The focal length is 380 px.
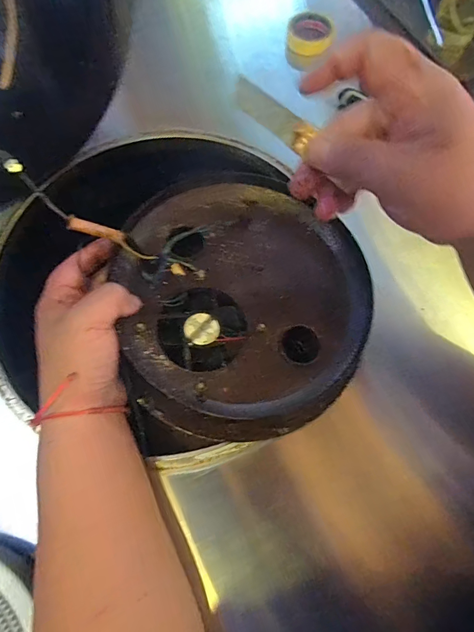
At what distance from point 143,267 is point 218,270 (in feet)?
0.22

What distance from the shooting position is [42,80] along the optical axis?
394mm

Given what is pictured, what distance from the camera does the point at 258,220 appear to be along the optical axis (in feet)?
1.17

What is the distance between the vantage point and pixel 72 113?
0.42m

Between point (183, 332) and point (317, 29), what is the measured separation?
1.449 ft

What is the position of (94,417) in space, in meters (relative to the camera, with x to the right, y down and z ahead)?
(-0.107, 0.076, 0.283)

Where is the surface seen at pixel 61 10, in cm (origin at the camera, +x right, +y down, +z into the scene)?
(-17.2, -29.9, 37.0)

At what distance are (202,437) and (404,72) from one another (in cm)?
28.4

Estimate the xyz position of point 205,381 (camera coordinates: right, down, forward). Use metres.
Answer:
(-0.026, 0.052, 0.303)

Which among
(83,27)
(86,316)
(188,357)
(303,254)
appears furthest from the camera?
(83,27)

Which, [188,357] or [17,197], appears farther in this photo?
[17,197]

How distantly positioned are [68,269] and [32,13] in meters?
0.26

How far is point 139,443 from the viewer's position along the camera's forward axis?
316mm

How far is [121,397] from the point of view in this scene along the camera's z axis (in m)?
0.31

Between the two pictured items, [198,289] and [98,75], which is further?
[98,75]

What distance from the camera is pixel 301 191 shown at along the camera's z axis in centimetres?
24.8

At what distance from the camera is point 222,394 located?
30.0cm

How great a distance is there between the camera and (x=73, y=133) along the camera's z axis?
0.43 meters

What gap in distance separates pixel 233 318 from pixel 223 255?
0.06 metres

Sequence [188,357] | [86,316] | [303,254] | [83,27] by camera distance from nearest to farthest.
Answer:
1. [86,316]
2. [188,357]
3. [303,254]
4. [83,27]

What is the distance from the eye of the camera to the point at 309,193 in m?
0.25

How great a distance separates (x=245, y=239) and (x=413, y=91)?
181 mm

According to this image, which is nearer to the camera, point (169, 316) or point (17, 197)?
point (169, 316)
